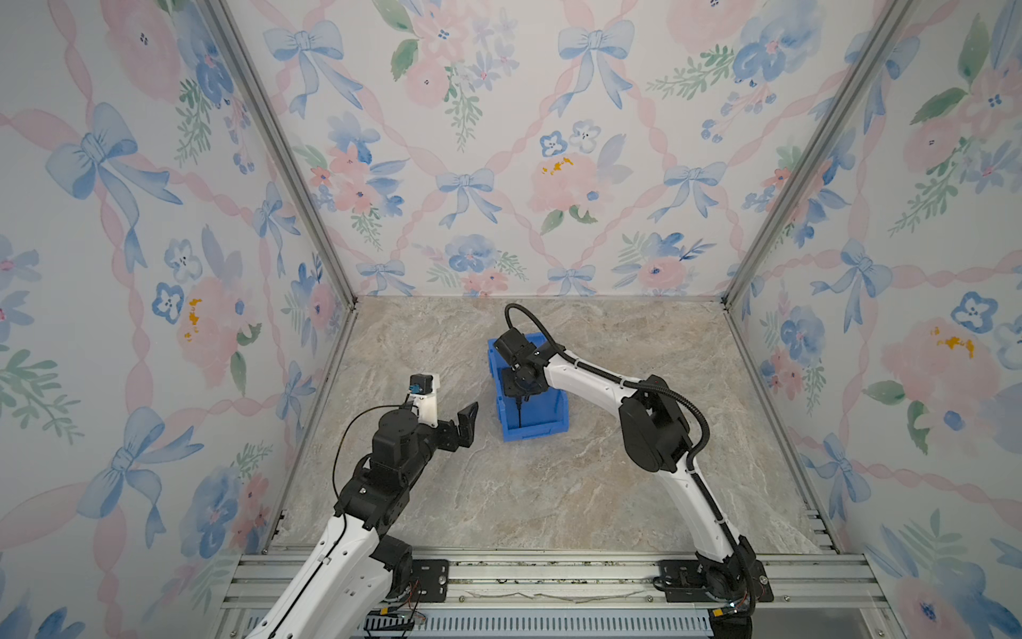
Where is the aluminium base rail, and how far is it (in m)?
(478, 580), 0.769 m
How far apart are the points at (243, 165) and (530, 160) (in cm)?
59.7
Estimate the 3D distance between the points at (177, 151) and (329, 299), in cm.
56.5
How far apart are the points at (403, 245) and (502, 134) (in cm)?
41.1
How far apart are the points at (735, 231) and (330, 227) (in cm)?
109.2
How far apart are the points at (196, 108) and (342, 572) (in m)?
0.77
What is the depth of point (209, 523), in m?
0.70
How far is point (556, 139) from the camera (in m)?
0.90
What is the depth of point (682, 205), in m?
1.02
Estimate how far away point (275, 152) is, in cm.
87.0
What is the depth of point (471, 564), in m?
0.79
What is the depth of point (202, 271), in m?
0.67
